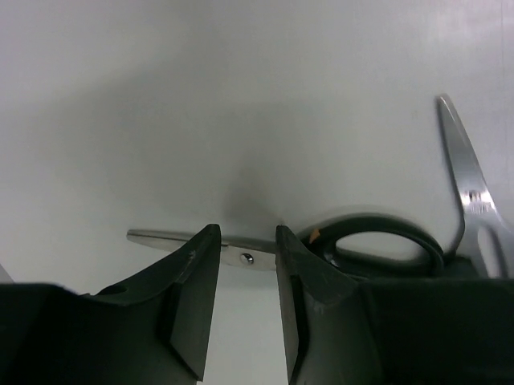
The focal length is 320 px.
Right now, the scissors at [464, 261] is 9.5 centimeters from the gripper tips.
